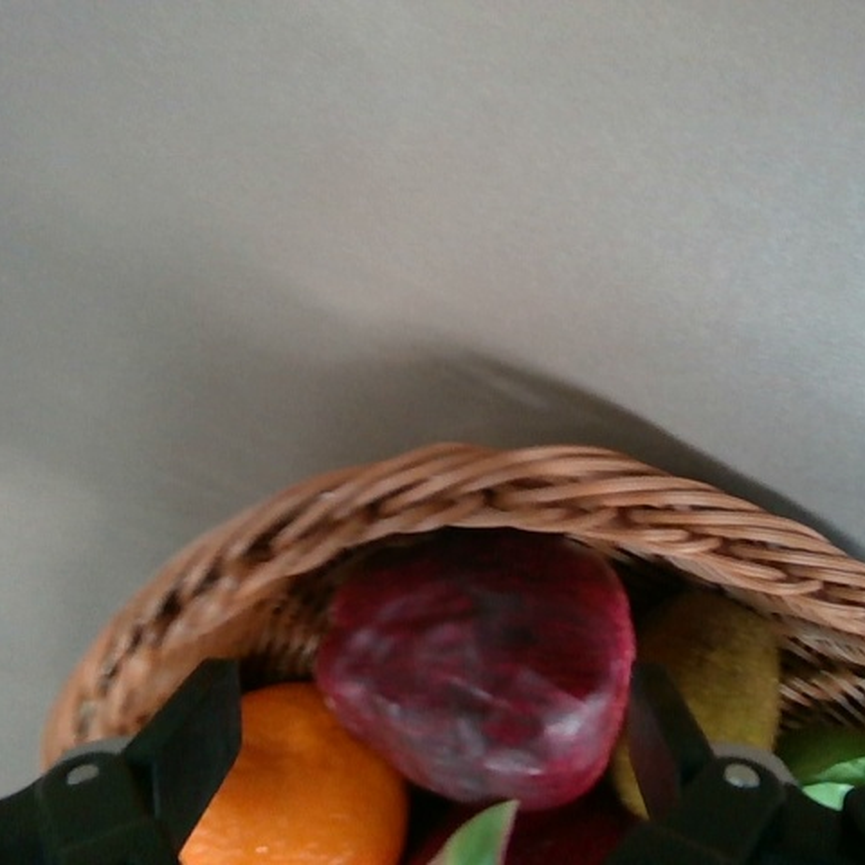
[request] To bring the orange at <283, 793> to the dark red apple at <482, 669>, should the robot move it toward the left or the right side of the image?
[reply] right
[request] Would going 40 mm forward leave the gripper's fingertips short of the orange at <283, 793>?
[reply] no
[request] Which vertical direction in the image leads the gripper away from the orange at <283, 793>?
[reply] up
